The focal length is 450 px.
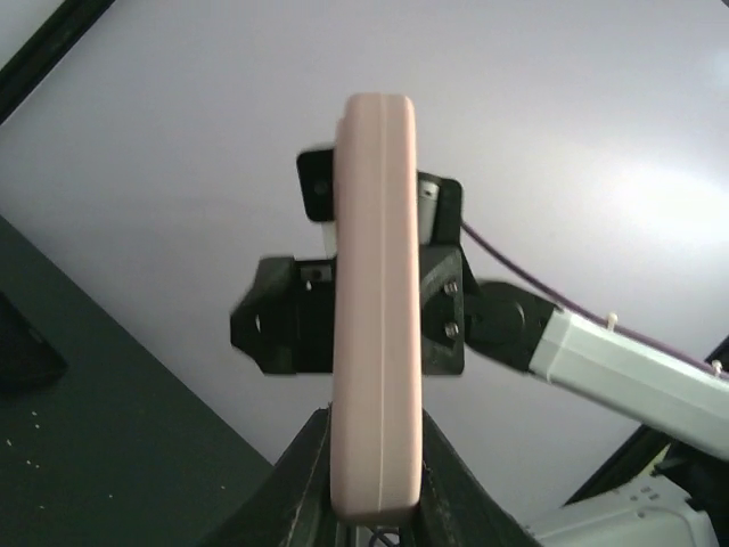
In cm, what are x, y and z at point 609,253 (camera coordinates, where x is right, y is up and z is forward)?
(36.1, 3.4, 65.7)

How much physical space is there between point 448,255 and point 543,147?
0.512 meters

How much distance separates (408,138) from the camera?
0.269 feet

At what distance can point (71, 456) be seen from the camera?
368 mm

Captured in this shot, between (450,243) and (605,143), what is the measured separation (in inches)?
18.15

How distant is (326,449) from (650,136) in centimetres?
75.1

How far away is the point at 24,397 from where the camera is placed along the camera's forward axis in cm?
37.8

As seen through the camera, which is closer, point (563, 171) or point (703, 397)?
point (703, 397)

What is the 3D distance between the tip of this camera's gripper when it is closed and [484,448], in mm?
644

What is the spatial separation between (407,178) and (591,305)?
671 millimetres

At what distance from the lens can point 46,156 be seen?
25.72 inches

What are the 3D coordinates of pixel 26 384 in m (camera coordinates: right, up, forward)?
(-0.297, -0.094, 0.387)

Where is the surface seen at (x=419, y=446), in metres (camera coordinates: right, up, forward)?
(0.008, -0.024, 0.064)

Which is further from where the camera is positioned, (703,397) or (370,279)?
(703,397)

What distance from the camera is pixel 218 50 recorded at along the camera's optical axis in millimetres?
646

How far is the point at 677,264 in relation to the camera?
2.157 feet

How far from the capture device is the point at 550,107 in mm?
647

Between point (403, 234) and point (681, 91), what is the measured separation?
774 millimetres

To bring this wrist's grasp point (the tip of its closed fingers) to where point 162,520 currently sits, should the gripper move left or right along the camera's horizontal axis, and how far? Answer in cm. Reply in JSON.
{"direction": "left", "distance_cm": 17.8}

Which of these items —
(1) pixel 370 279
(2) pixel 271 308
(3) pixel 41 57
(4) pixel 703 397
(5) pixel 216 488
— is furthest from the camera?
(3) pixel 41 57

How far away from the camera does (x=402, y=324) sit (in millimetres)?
69

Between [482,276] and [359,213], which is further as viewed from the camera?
[482,276]

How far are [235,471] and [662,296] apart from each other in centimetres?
64.3

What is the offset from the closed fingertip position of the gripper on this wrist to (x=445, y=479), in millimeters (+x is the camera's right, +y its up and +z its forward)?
(11, 3, -30)

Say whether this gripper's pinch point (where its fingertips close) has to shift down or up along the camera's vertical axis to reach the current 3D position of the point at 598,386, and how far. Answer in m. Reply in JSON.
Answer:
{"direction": "down", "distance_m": 0.047}

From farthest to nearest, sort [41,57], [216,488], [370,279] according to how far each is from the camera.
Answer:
1. [41,57]
2. [216,488]
3. [370,279]

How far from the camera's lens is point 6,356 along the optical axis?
0.393m
